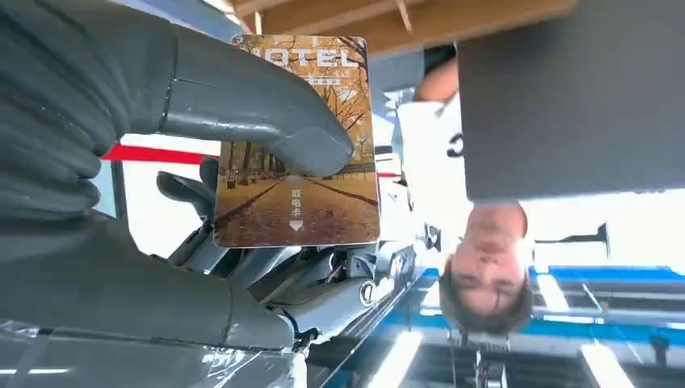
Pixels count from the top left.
From the lens, the surface at (502, 31) is about twenty-three centimetres away.
In camera coordinates, the surface at (311, 18) has a depth of twenty-one centimetres.
The vector from the surface at (311, 18) to the surface at (502, 31) has a length of thirteen centimetres.
